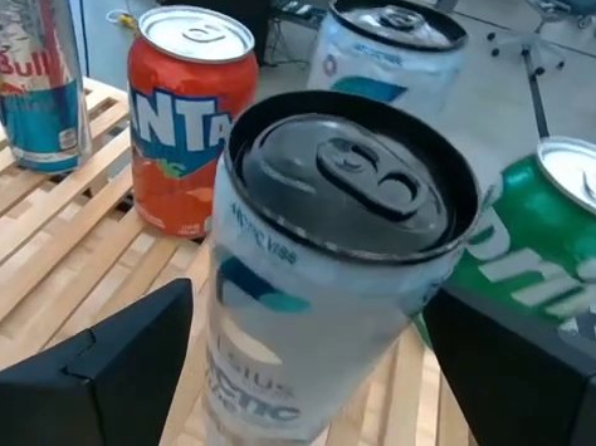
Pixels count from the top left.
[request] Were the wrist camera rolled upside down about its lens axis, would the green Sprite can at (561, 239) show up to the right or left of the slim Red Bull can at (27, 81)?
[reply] left
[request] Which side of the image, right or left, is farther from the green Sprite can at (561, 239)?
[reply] left
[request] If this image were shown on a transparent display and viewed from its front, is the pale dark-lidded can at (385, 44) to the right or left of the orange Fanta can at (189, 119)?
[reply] right
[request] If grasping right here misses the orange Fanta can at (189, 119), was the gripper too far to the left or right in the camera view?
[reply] right
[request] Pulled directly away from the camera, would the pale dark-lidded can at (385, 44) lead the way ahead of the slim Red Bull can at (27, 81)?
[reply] no
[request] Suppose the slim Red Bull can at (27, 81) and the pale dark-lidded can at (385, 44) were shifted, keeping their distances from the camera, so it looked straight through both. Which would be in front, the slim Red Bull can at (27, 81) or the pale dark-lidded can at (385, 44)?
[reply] the pale dark-lidded can
